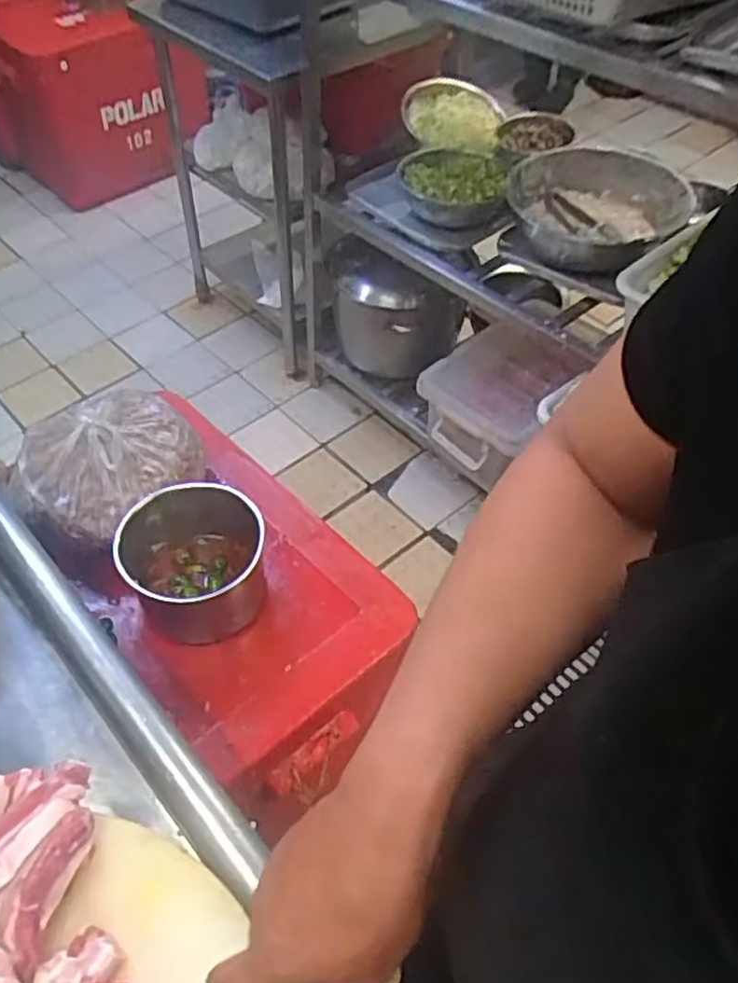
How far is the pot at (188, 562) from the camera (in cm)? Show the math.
Edge pixels: (189, 481), (188, 645)
Real size ≈ 22.2 cm
Size in pixels = √((189 - 188)² + (645 - 481)²) = 164 px
Focal length ≈ 720 px
Distance = focal length · real size / size in pixels = 720 · 22.2 / 164 = 97.5 cm
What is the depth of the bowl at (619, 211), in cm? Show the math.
Edge pixels: (508, 206), (696, 206)
Real size ≈ 36.8 cm
Size in pixels = 696 - 508 = 188 px
Distance = focal length · real size / size in pixels = 720 · 36.8 / 188 = 140.9 cm
